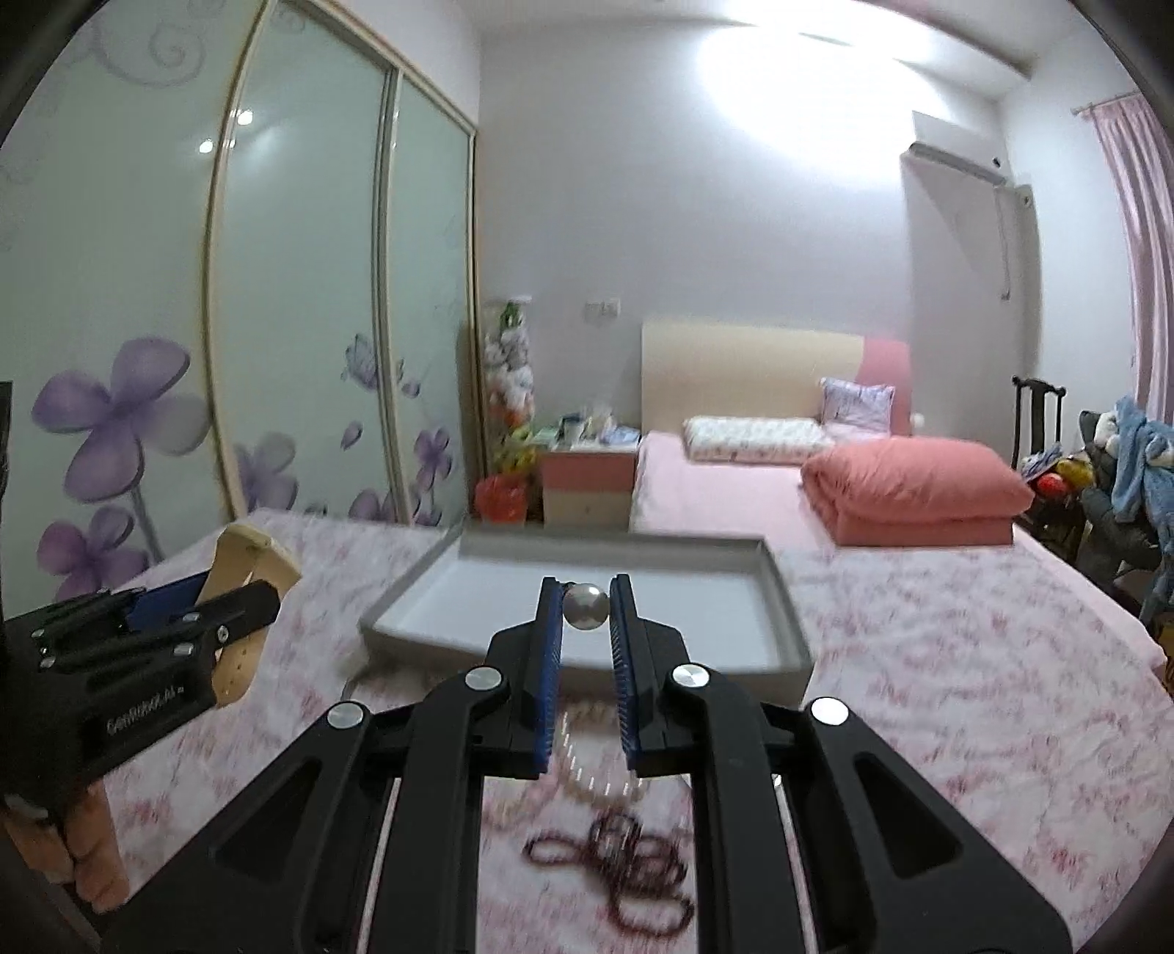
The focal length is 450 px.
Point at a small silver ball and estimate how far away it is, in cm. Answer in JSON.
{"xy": [585, 605], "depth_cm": 12.1}
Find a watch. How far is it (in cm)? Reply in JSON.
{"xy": [254, 554], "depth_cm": 14.6}
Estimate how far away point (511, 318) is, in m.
2.10
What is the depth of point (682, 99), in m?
1.77
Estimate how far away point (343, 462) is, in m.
1.35
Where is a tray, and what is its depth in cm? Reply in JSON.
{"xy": [782, 598], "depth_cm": 34.0}
